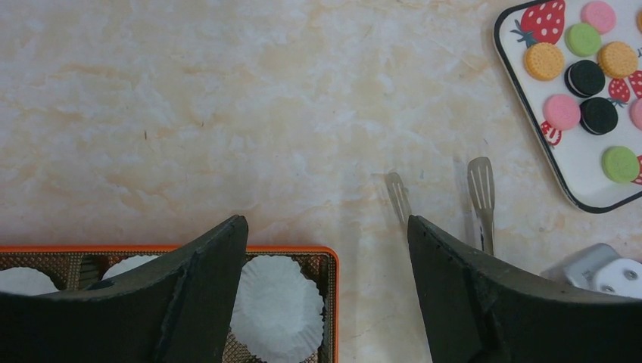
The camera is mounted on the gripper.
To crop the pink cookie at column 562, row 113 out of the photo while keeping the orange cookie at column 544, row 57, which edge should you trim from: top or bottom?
bottom

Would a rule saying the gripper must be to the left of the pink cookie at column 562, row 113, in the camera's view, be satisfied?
yes

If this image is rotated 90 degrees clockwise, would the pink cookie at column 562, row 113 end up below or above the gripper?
below

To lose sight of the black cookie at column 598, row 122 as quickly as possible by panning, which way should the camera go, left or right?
left

